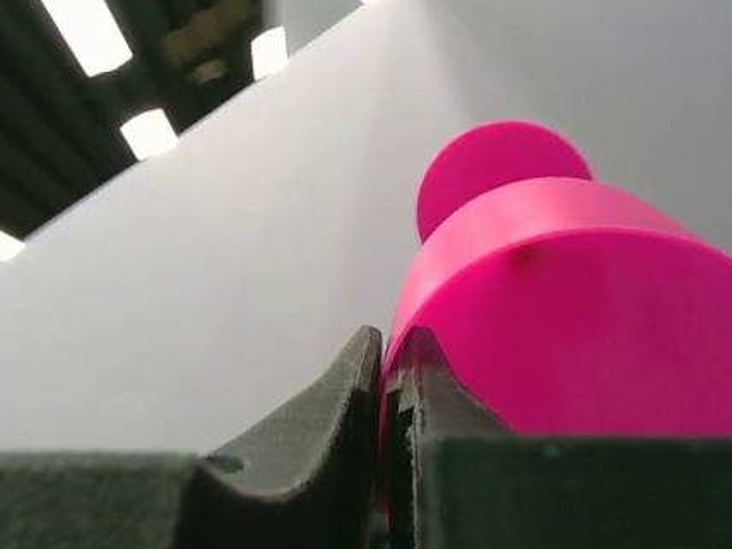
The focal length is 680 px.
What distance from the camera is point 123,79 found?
2953 millimetres

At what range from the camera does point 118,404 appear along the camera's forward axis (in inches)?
32.79

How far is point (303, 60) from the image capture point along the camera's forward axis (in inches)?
35.95

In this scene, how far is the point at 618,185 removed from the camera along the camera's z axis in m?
0.928

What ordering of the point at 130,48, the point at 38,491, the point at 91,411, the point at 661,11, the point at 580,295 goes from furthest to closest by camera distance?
the point at 130,48 → the point at 91,411 → the point at 661,11 → the point at 580,295 → the point at 38,491

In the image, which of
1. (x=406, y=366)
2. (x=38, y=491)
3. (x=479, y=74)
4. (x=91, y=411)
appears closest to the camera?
(x=38, y=491)

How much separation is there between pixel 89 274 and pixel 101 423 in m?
0.180

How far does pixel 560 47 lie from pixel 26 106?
8.211 ft

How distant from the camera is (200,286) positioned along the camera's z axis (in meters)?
0.860

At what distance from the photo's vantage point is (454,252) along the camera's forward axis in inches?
5.34

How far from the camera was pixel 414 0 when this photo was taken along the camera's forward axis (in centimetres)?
93.6

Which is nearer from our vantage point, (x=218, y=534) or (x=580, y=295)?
(x=218, y=534)

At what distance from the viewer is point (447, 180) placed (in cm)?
26.2

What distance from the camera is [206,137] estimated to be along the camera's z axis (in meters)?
0.889

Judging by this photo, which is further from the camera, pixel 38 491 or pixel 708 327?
pixel 708 327

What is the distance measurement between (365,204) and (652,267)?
0.758m

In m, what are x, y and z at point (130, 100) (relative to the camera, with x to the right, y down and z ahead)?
(-1.059, -0.792, 3.124)

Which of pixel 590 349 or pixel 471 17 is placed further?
pixel 471 17

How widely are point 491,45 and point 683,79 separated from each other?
308 millimetres

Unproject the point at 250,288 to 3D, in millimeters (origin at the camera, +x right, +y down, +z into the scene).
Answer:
(-143, 17, 863)

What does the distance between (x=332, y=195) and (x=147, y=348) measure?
0.972ft

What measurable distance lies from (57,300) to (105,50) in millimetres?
1724

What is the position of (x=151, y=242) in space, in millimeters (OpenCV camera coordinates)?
(-267, -41, 865)
